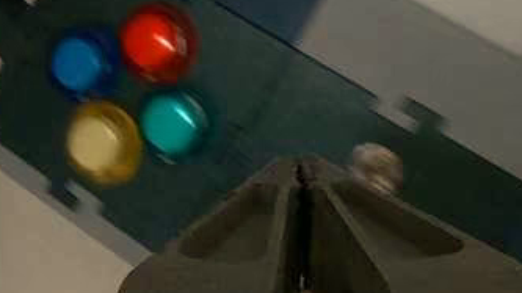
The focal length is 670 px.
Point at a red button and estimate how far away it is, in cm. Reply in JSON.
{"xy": [155, 32], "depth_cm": 25.8}
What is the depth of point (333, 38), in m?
0.25
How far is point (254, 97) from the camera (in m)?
0.26
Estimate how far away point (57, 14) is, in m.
0.28
